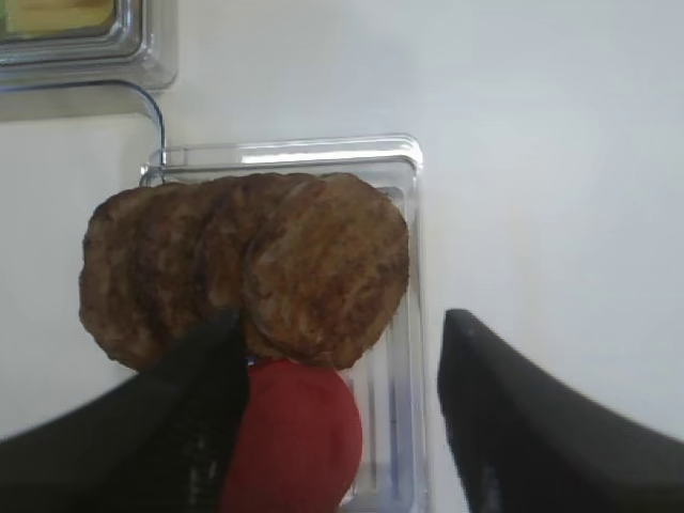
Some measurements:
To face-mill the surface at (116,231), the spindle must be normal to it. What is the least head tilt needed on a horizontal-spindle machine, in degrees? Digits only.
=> 52
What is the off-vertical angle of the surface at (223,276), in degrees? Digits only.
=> 67
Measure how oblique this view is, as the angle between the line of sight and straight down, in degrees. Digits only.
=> 6
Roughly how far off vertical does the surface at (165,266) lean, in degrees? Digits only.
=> 53
